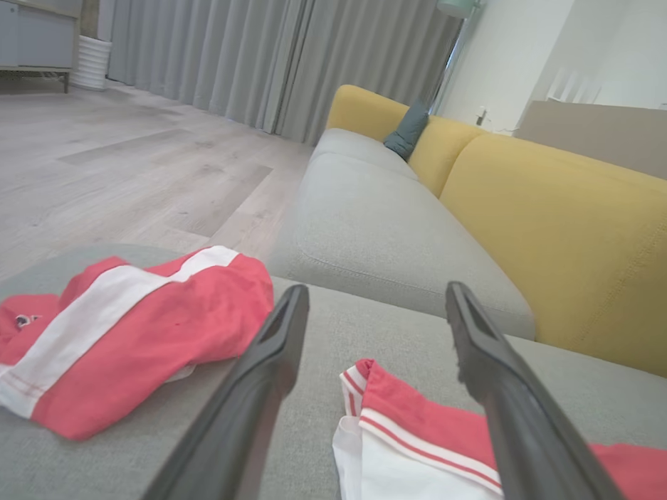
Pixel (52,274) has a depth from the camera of 37 centimetres.
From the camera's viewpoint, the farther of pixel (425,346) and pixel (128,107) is pixel (128,107).
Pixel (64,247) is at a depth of 100 centimetres.
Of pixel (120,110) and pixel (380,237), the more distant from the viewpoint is pixel (120,110).
